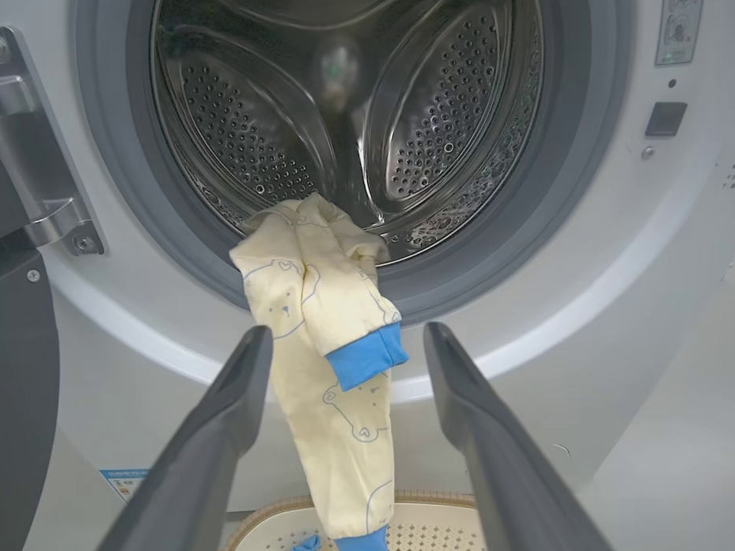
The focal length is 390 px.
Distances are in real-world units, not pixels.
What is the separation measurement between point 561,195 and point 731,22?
0.363ft

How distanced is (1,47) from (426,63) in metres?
0.417

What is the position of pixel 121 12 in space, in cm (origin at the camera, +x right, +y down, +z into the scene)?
(-11.3, -12.1, 17.1)

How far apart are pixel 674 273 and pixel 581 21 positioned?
0.178m

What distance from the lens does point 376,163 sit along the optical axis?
53.2 cm

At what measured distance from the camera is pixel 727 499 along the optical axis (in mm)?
543

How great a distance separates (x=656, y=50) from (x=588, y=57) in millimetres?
36

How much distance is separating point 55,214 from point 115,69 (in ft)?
0.275

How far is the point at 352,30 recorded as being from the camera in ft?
1.461

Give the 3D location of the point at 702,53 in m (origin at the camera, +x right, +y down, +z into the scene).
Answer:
(0.173, -0.115, 0.209)

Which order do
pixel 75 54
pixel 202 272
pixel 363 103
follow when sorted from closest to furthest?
1. pixel 75 54
2. pixel 202 272
3. pixel 363 103

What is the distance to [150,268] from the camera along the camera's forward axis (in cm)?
24.2

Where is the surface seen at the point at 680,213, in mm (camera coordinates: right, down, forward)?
(195, -39, 254)

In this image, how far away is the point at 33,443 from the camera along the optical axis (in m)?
0.191

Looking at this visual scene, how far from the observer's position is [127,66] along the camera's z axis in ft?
0.605

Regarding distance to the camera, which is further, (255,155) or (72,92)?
(255,155)

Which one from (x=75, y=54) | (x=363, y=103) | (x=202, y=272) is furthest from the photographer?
(x=363, y=103)

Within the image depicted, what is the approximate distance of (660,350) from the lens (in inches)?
12.30

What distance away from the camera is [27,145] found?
0.192 m

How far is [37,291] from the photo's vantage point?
0.189 meters

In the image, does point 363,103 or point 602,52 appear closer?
point 602,52

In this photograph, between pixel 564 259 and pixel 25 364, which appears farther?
pixel 564 259

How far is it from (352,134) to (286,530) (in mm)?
444
